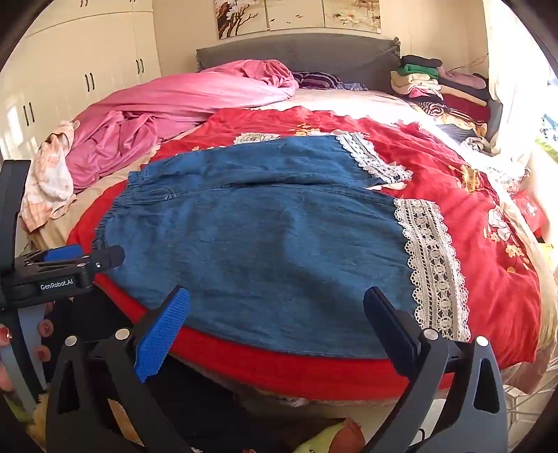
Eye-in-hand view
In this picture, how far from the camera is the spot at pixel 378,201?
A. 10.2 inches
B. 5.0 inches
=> A. 10.2 inches
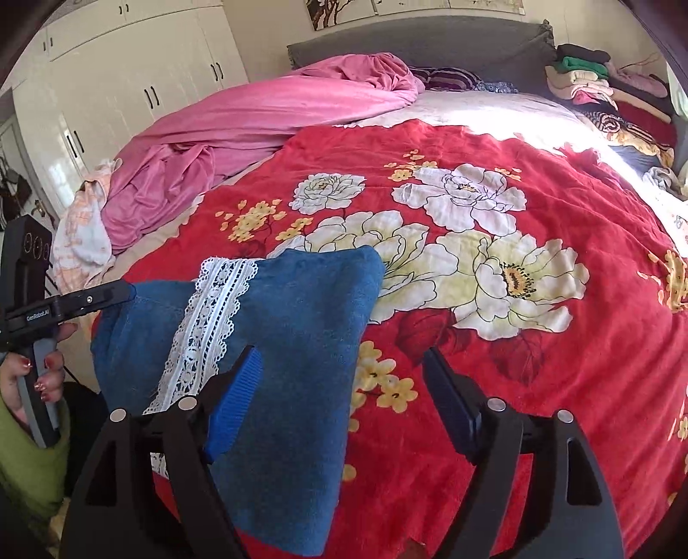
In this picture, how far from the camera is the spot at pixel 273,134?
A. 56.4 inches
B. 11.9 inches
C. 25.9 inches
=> C. 25.9 inches
